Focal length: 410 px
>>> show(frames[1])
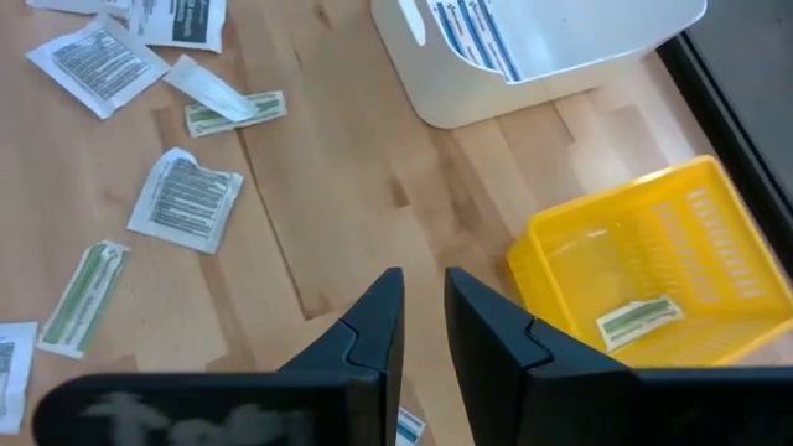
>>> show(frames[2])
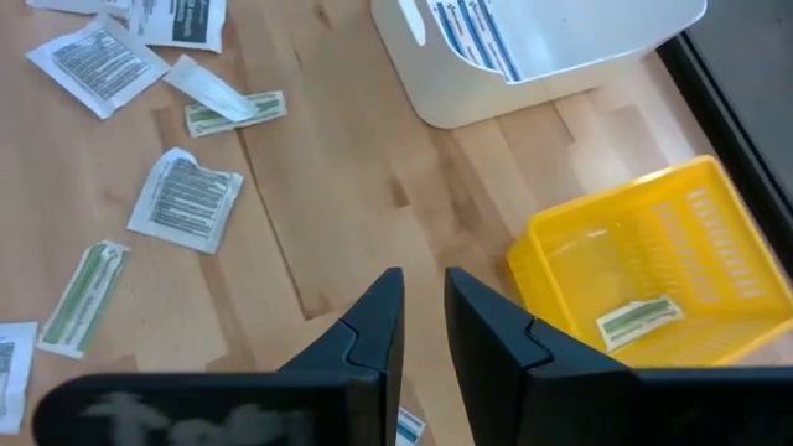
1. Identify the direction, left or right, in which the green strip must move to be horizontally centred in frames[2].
left
